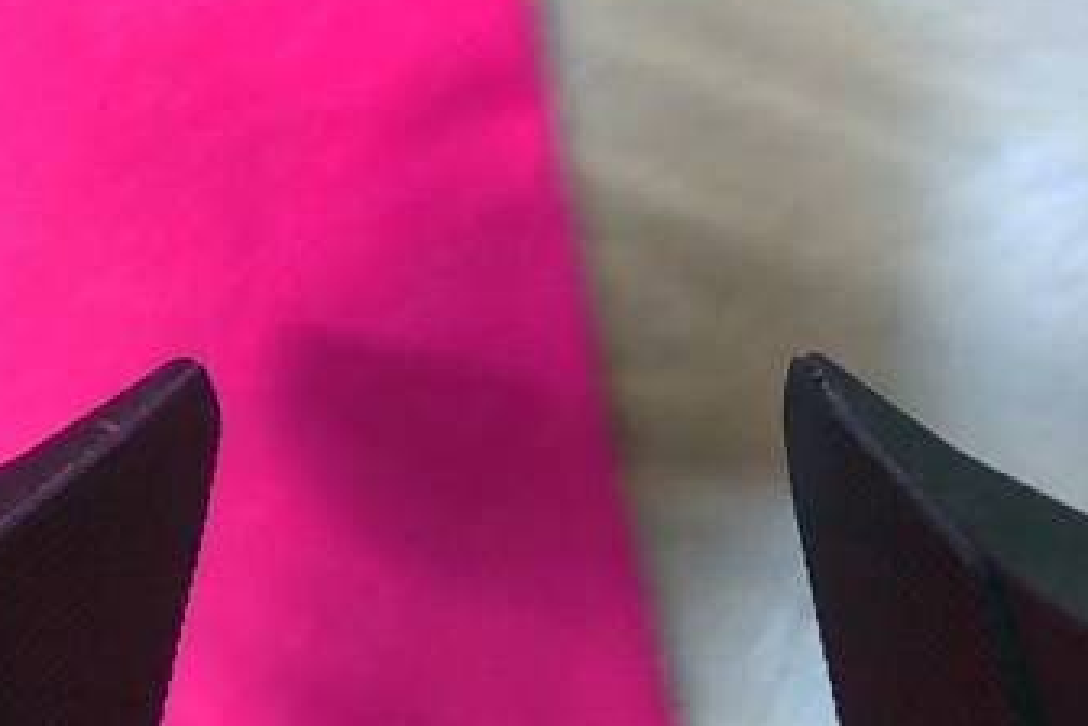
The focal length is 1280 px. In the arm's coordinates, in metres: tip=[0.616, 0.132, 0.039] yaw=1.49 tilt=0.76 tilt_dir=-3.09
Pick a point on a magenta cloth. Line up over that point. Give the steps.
Magenta cloth: at (11, 4)
Spot straight below the gripper: (510, 358)
Error right in the picture ~ -0.063 m
Error up in the picture ~ 0.046 m
Picture right, in the arm's axes = (cos(yaw), sin(yaw)) = (cos(1.49), sin(1.49)) = (0.081, 0.997)
Picture up, in the arm's axes = (-sin(yaw), cos(yaw)) = (-0.997, 0.081)
Move = error right * picture right + error up * picture up = -0.063 * (0.081, 0.997) + 0.046 * (-0.997, 0.081) = (-0.051, -0.059) m
Goal = tip + move = (0.616, 0.132) + (-0.051, -0.059) = (0.565, 0.073) m
Length of the move = sqrt((-0.051)**2 + (-0.059)**2) = 0.078 m
Already lined up (within 0.02 m)? 0.078 >= 0.02, so no
